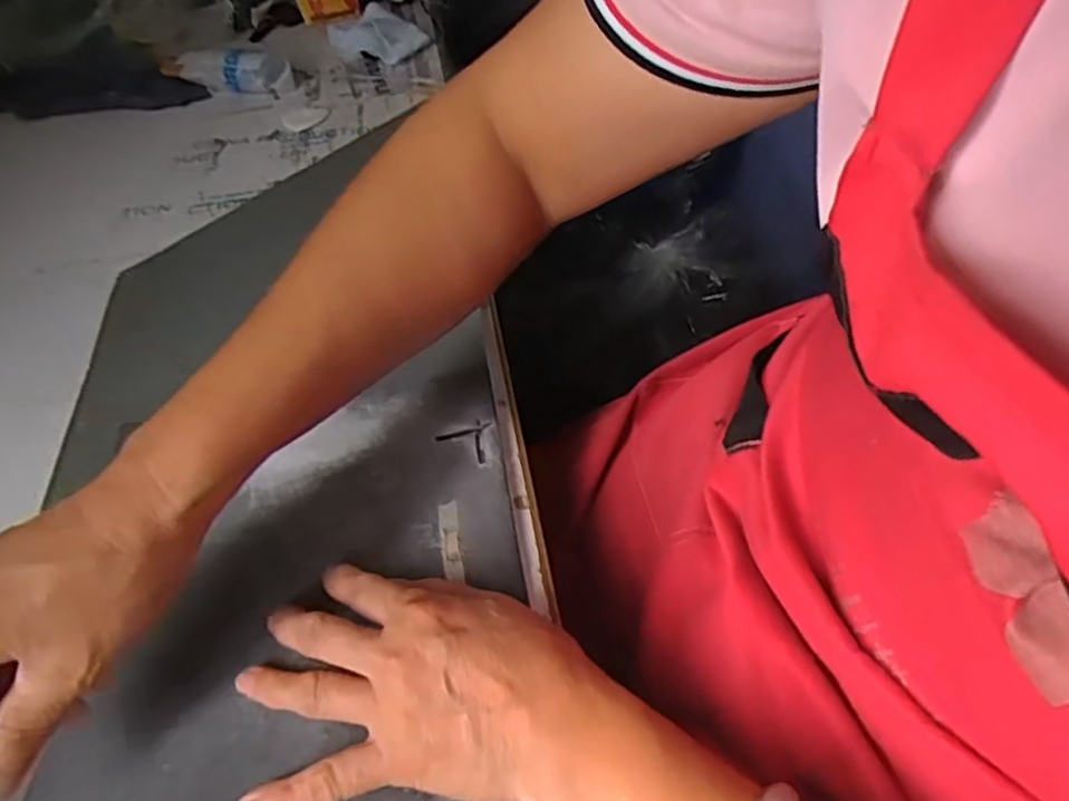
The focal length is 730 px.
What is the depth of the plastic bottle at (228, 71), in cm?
74.3
